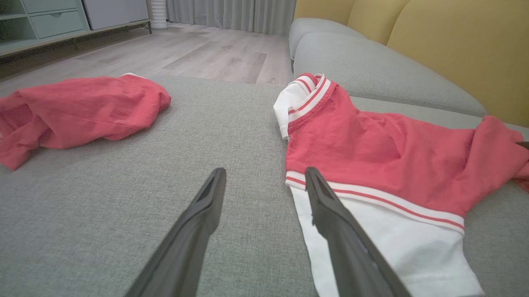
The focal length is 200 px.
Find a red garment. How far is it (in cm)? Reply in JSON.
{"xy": [58, 116], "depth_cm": 19.1}
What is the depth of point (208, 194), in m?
0.09
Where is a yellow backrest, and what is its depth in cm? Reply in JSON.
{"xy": [463, 36], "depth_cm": 76.0}
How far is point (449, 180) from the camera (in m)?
0.21
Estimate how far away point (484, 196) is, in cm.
19.4
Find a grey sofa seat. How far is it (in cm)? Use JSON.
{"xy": [379, 74], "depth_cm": 62.7}
